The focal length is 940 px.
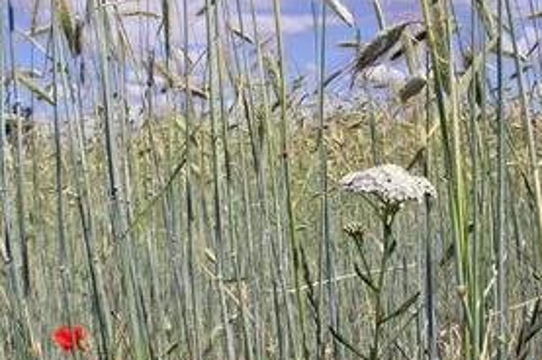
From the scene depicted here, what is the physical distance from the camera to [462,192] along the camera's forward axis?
0.90 metres

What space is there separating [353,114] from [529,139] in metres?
2.54

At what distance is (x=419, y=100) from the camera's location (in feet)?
6.89

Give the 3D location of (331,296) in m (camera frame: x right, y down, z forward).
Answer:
(0.11, 0.22, 1.75)

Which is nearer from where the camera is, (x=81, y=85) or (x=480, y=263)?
(x=480, y=263)

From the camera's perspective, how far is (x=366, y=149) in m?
3.46

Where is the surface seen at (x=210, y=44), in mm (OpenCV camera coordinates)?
(-70, -159, 1116)

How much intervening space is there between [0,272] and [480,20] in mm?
1720

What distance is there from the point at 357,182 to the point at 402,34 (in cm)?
29

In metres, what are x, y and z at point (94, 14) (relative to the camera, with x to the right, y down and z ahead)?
(-0.22, -0.21, 1.22)

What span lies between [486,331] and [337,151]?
225 cm

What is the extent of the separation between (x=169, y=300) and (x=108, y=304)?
1.06m

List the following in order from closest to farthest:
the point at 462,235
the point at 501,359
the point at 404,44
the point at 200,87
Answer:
the point at 462,235
the point at 501,359
the point at 404,44
the point at 200,87

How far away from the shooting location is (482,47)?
42.4 inches

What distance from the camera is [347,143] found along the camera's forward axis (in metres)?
3.91

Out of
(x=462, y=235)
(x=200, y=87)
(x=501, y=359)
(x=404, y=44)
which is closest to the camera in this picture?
(x=462, y=235)

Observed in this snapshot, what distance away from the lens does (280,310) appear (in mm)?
1432

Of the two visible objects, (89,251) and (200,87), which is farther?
(200,87)

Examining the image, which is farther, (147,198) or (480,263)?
(147,198)

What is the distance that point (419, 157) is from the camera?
1.31 m

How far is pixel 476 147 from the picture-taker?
3.64 feet

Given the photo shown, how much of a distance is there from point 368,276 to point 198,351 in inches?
11.6

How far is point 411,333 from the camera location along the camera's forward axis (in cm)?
188
